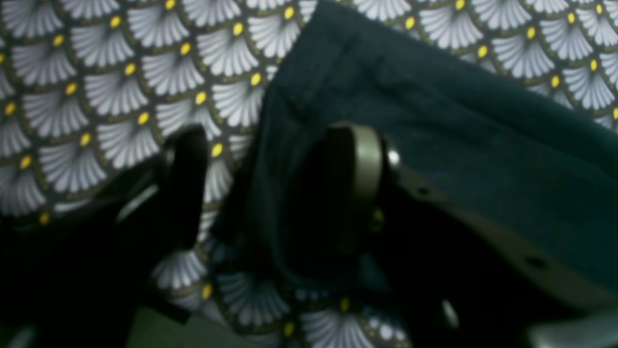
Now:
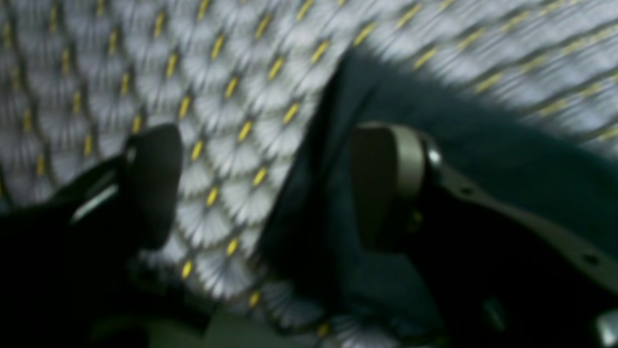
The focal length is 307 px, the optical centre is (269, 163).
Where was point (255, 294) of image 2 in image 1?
[208, 285]
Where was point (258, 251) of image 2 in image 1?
[214, 236]
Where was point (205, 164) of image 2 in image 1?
[154, 134]
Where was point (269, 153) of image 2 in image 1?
[231, 121]
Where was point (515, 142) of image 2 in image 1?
[513, 113]
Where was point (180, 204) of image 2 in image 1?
hidden
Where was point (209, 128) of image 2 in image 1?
[159, 92]
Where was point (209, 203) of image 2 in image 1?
hidden
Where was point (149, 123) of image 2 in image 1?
[88, 84]
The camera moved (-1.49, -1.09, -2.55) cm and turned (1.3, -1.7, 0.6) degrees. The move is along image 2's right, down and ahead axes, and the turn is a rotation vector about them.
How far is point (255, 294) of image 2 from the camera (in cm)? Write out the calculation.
Match in image 1: (208, 285)
Lens distortion: small
Corrected for the turn = (208, 285) rotated by (-1.3, 1.7, -0.6) degrees = (218, 293)
Shift in x = 218 - 255 = -37 px
Pixels from centre = 218 - 269 = -51 px
Depth = (focal length * move right - pixels from centre * move ahead) / shift = (307 * (-1.49) - (-51) * (-2.55)) / (-37) = (-457.43 - 130.05) / (-37) = -587.48 / (-37) = 15.9 cm
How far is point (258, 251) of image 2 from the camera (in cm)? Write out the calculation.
Match in image 1: (214, 236)
Lens distortion: small
Corrected for the turn = (214, 236) rotated by (-1.3, 1.7, -0.6) degrees = (224, 244)
Shift in x = 224 - 258 = -34 px
Pixels from centre = 224 - 269 = -45 px
Depth = (focal length * move right - pixels from centre * move ahead) / shift = (307 * (-1.49) - (-45) * (-2.55)) / (-34) = (-457.43 - 114.75) / (-34) = -572.18 / (-34) = 16.8 cm
